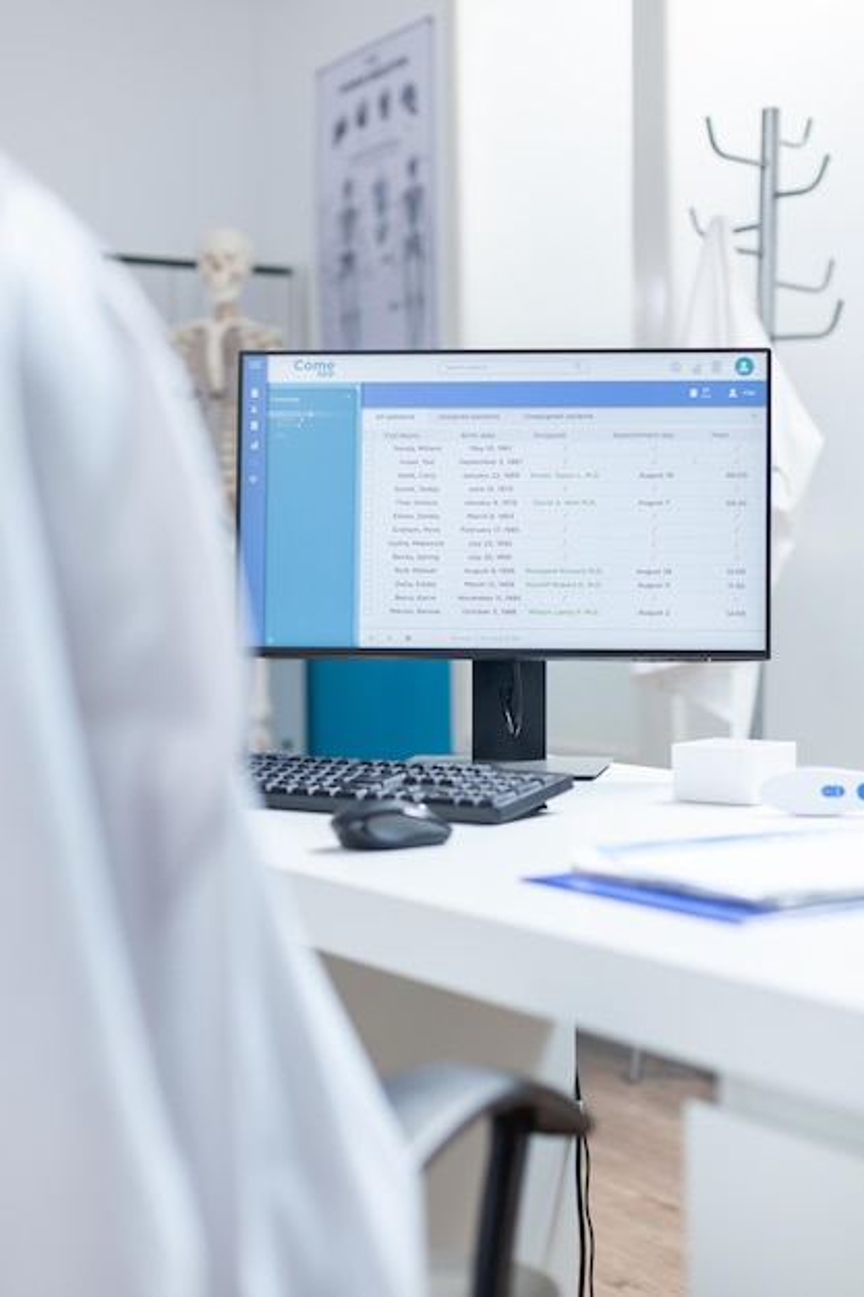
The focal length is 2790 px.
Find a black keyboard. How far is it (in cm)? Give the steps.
Pixel: (405, 786)
Opposite edges: (247, 769), (566, 790)
Size in the image = √((566 - 247)² + (790 - 769)²) = 320 px
Actual size ≈ 28.3 cm
Depth = focal length · actual size / size in the image = 2790 · 28.3 / 320 = 246.7 cm
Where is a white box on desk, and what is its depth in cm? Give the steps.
Pixel: (728, 767)
Opposite edges: (672, 777), (796, 757)
Size in the image = √((796 - 672)² + (777 - 757)²) = 126 px
Actual size ≈ 11.6 cm
Depth = focal length · actual size / size in the image = 2790 · 11.6 / 126 = 256.9 cm
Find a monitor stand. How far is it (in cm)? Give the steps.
Pixel: (519, 717)
Opposite edges: (473, 661), (574, 777)
Size in the image = √((574 - 473)² + (777 - 661)²) = 154 px
Actual size ≈ 15.4 cm
Depth = focal length · actual size / size in the image = 2790 · 15.4 / 154 = 279.0 cm
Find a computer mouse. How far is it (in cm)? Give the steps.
Pixel: (388, 825)
Opposite edges: (332, 825), (448, 825)
Size in the image = 448 - 332 = 116 px
Actual size ≈ 9.3 cm
Depth = focal length · actual size / size in the image = 2790 · 9.3 / 116 = 223.7 cm
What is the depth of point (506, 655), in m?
2.736
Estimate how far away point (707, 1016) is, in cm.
184.8
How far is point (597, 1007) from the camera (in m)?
1.913
